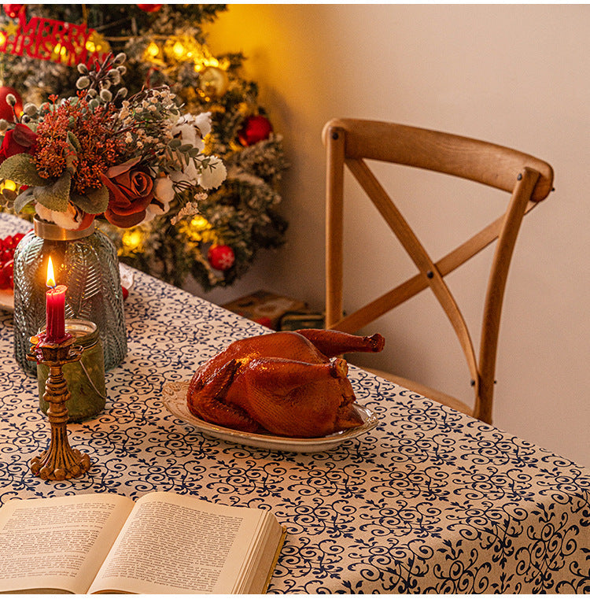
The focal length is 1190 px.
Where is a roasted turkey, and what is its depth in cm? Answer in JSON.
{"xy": [281, 384], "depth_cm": 151.6}
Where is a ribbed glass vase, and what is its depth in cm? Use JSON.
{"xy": [80, 279], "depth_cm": 174.2}
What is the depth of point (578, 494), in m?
1.49
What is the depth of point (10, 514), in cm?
143.6
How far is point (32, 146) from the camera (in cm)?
163.1
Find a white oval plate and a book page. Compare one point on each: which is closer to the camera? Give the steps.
White oval plate: at (261, 439), depth ≈ 155.8 cm
Book page: at (178, 546), depth ≈ 136.2 cm
Comparison: 136.2 < 155.8
Closer: book page
